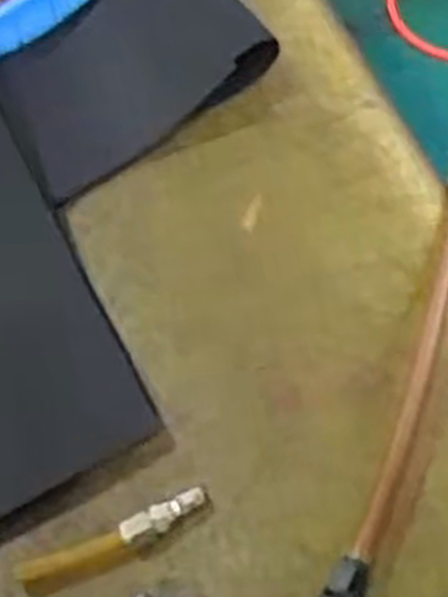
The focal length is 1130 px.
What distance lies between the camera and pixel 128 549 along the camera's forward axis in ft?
1.806

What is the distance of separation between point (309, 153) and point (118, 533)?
24.7cm

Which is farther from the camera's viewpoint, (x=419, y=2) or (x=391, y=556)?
(x=419, y=2)

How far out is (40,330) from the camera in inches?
24.08

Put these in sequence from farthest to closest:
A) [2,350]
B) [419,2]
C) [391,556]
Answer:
[419,2] → [2,350] → [391,556]

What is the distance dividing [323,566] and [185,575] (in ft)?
0.214

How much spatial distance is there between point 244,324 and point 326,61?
0.197 m

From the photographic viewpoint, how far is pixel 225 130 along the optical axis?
0.676 metres

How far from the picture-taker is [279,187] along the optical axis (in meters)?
0.653

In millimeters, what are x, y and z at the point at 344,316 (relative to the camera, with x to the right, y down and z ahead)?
(64, 10, 606)

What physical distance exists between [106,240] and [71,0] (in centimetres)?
16.1

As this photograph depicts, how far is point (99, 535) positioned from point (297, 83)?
29.7 centimetres

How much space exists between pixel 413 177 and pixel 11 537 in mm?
297

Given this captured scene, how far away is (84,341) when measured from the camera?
0.616 m

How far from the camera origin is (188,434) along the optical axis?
0.583 m

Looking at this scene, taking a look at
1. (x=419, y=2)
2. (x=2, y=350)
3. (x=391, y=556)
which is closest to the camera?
(x=391, y=556)

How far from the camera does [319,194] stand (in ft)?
2.133

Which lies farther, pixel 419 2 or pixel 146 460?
pixel 419 2

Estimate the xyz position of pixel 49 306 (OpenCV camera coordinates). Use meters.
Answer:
(-0.094, 0.004, 0.616)

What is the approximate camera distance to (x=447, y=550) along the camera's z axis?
1.781 feet

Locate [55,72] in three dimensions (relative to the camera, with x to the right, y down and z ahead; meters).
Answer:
(-0.103, -0.138, 0.685)

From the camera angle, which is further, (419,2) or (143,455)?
(419,2)

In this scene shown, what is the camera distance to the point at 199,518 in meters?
0.559
